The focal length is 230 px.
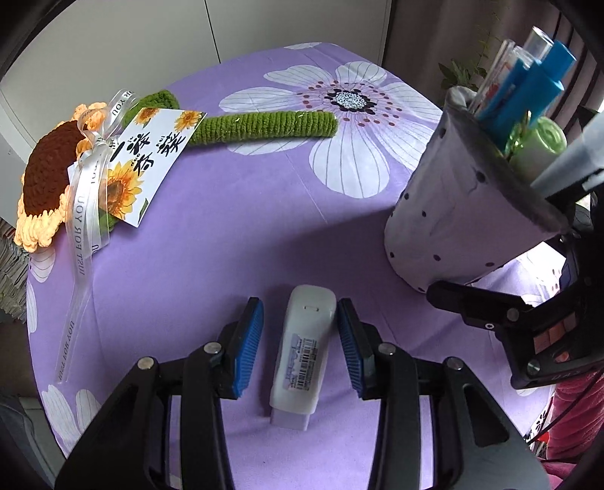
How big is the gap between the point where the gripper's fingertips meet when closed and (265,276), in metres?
0.029

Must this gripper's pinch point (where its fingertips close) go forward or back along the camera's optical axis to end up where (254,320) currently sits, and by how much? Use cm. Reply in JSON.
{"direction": "back", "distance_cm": 2.9}

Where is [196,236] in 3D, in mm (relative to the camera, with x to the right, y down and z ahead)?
(-74, -7, 148)

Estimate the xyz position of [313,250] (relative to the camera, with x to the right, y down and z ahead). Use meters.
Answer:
(0.006, 0.002, 0.143)

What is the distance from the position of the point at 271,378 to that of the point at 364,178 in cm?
14.9

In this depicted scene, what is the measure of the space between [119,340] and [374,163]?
238 mm

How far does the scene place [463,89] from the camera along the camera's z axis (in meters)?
0.061

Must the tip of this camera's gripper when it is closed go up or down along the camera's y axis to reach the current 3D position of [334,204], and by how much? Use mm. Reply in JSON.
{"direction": "up", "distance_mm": 63}

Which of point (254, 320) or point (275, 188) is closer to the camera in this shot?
point (254, 320)

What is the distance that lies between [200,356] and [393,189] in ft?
0.526

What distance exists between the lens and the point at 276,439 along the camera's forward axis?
9.7cm

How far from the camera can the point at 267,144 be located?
0.181 meters

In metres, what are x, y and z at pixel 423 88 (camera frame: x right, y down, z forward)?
(0.402, -0.532, 0.566)

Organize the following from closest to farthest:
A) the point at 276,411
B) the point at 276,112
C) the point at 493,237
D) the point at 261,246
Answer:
the point at 493,237, the point at 276,411, the point at 261,246, the point at 276,112

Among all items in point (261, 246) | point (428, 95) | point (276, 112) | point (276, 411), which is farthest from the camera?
point (428, 95)

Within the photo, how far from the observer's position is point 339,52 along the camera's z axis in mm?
270

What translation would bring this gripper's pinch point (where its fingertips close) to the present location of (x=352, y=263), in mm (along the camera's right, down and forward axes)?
(30, -24, 8)

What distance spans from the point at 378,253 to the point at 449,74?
0.526 m

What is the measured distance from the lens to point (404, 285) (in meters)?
0.132

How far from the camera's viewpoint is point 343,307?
4.28 inches

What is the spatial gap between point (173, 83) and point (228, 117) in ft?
0.739

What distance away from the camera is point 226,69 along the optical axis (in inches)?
9.98

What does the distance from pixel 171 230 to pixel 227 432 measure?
14.2 centimetres

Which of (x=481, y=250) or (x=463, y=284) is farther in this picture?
(x=463, y=284)

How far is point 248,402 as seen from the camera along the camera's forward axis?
0.348ft

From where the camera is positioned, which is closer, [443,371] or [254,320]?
[443,371]

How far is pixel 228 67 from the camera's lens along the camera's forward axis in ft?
0.841
